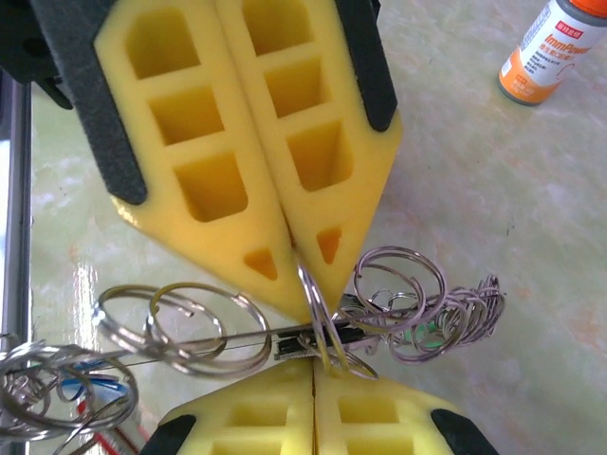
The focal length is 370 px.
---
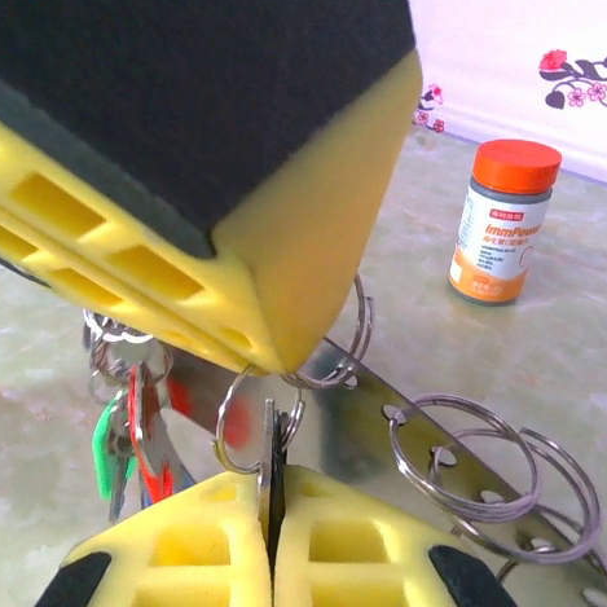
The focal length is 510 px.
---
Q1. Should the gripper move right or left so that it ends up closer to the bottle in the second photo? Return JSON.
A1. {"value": "right"}

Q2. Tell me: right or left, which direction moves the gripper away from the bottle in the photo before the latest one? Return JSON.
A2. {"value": "left"}

